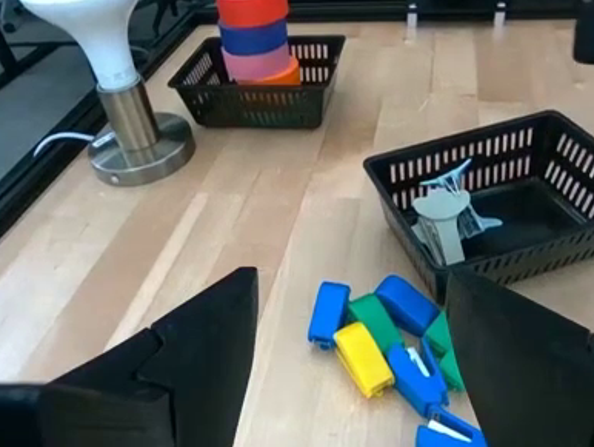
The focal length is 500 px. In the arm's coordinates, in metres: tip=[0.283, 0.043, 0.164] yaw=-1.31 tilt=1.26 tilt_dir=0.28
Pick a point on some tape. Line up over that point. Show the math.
Tape: at (254, 19)
Spot straight below the gripper: below the picture
Error right in the picture: about -0.059 m
Error up in the picture: about 0.370 m
Picture right, in the arm's axes = (cos(yaw), sin(yaw)) = (cos(-1.31), sin(-1.31)) = (0.258, -0.966)
Picture up, in the arm's axes = (-sin(yaw), cos(yaw)) = (0.966, 0.258)
Move = error right * picture right + error up * picture up = -0.059 * (0.258, -0.966) + 0.370 * (0.966, 0.258) = (0.342, 0.152) m
New position = tip + move = (0.283, 0.043) + (0.342, 0.152) = (0.625, 0.195) m
Length of the move = sqrt(0.342^2 + 0.152^2) = 0.374 m
Already lined up (within 0.02 m)? 0.374 >= 0.02, so no
